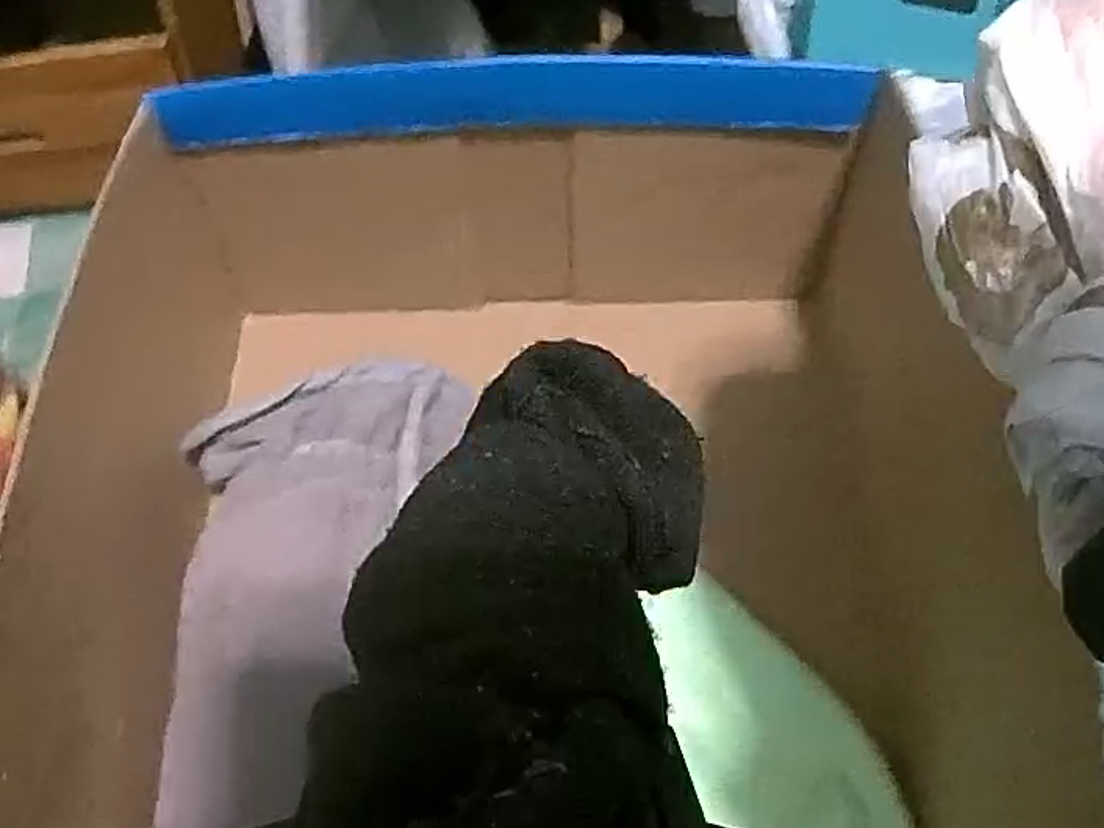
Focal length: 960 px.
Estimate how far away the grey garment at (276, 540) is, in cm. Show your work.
Actual size ≈ 13.5 cm
Edges: (153, 821), (353, 366)
Size in the image = √((353 - 153)² + (821 - 366)²) = 497 px
Distance from the camera = focal length · actual size / size in the image = 960 · 13.5 / 497 = 26.1 cm
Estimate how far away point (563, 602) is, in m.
0.102
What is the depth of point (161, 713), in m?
0.261
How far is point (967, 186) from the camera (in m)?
0.125
